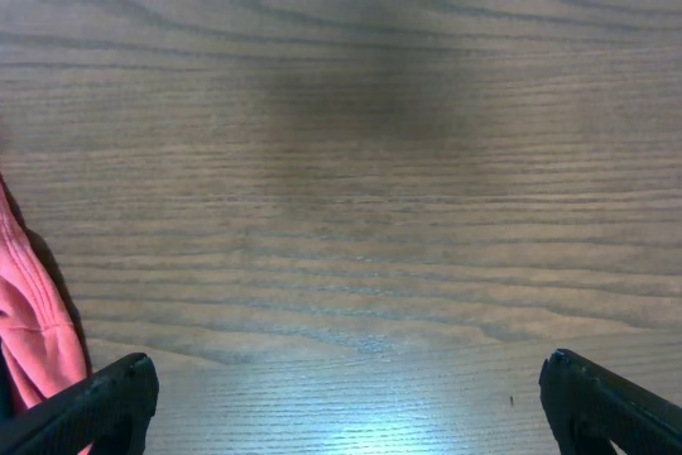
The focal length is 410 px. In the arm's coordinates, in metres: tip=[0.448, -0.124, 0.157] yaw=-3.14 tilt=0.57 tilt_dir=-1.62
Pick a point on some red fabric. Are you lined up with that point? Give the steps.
Red fabric: pixel (42, 353)
Spot straight below the gripper: (338, 312)
Error right in the image ≈ -0.174 m
Error up in the image ≈ -0.026 m
Image right, in the arm's axes = (cos(yaw), sin(yaw)) = (cos(-3.14), sin(-3.14)) = (-1.000, -0.002)
Image up, in the arm's axes = (-sin(yaw), cos(yaw)) = (0.002, -1.000)
Move = error right * image right + error up * image up = -0.174 * (-1.000, -0.002) + (-0.026) * (0.002, -1.000) = (0.174, 0.026) m
New position = tip + move = (0.448, -0.124) + (0.174, 0.026) = (0.622, -0.098) m
Distance to move = sqrt(0.174^2 + 0.026^2) = 0.176 m
Lined up (within 0.02 m)? 0.176 >= 0.02, so no
